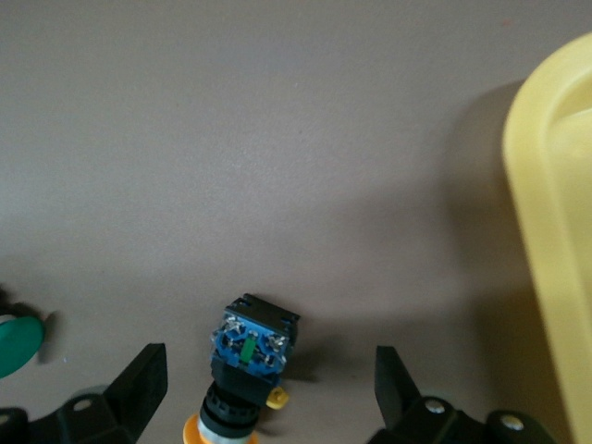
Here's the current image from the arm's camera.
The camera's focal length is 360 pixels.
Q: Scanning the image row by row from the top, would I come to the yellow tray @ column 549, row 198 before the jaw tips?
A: Yes.
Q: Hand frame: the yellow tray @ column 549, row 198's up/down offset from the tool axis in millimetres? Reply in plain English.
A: The yellow tray @ column 549, row 198 is 72 mm up.
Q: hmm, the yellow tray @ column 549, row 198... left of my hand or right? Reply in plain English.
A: Right, judging by the image.
